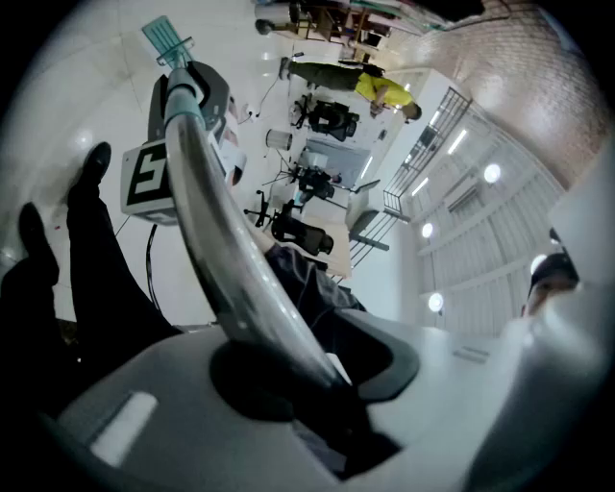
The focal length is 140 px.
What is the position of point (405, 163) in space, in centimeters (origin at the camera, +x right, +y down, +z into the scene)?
(295.7, -245.7, 360.6)

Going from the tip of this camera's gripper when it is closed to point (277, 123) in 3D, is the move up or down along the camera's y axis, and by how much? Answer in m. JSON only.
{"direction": "up", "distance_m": 1.622}

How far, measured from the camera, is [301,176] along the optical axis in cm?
300.6

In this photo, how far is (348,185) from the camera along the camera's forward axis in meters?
4.01

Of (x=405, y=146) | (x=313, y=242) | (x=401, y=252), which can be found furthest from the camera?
(x=401, y=252)

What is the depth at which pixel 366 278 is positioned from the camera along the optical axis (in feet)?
11.39

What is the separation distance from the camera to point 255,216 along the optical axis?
191.4 cm

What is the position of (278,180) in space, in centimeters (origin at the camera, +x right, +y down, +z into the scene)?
(-51.2, -110.5, 234.9)

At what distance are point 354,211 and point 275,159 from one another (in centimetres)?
278.8

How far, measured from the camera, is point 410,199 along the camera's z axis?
14.936ft

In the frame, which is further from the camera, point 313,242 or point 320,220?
point 320,220

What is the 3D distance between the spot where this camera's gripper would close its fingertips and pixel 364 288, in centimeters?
374.2

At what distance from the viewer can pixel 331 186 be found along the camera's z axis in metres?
2.89

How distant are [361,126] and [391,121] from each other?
94.0cm

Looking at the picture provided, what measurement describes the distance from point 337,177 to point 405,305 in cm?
393.4

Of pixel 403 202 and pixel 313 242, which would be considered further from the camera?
pixel 403 202

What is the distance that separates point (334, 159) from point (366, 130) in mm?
1081

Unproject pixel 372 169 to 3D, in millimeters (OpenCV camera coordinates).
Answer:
(1973, -2294, 3951)

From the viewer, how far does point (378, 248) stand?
3.70 metres

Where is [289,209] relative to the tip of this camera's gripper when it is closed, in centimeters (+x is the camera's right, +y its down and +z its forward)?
(-24.1, -49.2, 170.1)

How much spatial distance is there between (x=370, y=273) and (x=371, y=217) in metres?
1.59

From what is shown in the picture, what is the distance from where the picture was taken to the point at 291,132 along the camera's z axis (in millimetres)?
2102

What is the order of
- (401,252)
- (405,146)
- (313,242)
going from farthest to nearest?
(401,252)
(405,146)
(313,242)

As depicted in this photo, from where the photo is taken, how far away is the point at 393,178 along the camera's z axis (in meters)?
4.11

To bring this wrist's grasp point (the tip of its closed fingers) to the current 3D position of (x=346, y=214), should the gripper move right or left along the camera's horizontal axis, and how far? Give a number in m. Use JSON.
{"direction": "right", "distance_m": 1.080}

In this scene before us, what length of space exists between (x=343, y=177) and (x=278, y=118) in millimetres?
2712
